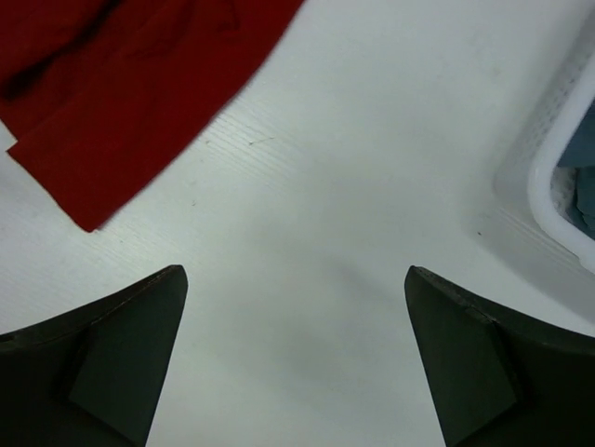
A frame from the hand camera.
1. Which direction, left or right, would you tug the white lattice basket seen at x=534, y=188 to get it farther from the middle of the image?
right
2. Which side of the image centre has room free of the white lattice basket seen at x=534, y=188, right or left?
left
